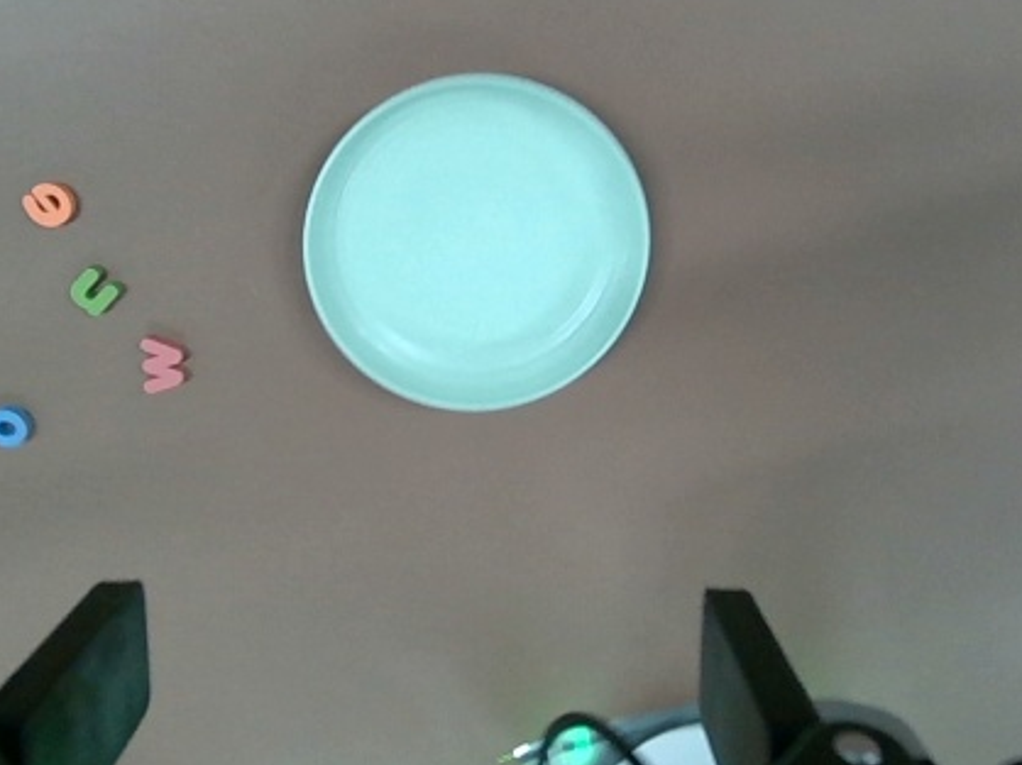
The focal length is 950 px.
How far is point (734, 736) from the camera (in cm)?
12.9
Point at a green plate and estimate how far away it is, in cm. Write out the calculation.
Location: (477, 245)
Edges: (304, 243), (651, 243)
Size in pixels = 651 − 304 = 347 px
Physical size ≈ 19.9 cm
Depth = focal length × physical size ÷ size in pixels = 950 × 19.9 ÷ 347 = 54.5 cm
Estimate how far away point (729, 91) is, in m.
0.547
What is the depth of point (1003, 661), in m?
0.672
